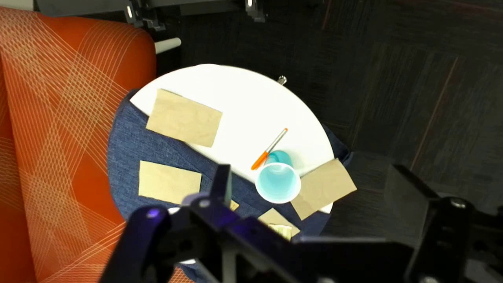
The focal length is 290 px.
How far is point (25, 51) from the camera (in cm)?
96.6
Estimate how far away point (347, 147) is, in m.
1.53
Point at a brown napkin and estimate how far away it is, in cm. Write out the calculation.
Pixel: (184, 120)
Opposite edges: (153, 109), (216, 129)
Size in the image = sqrt((216 - 153)**2 + (129 - 109)**2) = 66 px
Actual size ~ 16.0 cm
Distance from the camera = focal length * actual size / size in the image = 290 * 16.0 / 66 = 70.3 cm
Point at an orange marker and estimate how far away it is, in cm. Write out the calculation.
Pixel: (264, 154)
Opposite edges: (252, 169), (287, 128)
Size in the image = sqrt((287 - 252)**2 + (169 - 128)**2) = 54 px
Actual size ~ 13.8 cm
Distance from the camera = focal length * actual size / size in the image = 290 * 13.8 / 54 = 74.1 cm
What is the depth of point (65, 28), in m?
0.94
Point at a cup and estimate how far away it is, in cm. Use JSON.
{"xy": [278, 178], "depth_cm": 72.3}
